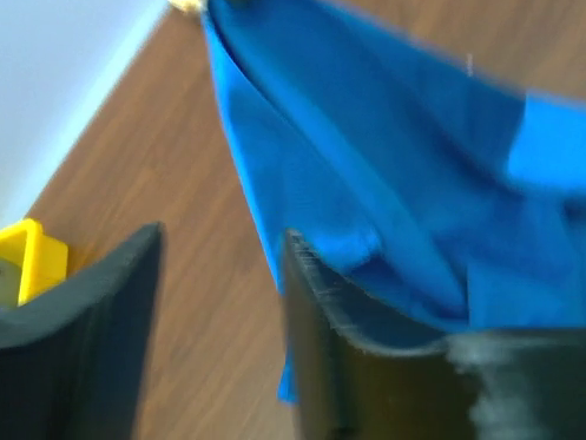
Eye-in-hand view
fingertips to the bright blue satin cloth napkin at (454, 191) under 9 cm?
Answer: No
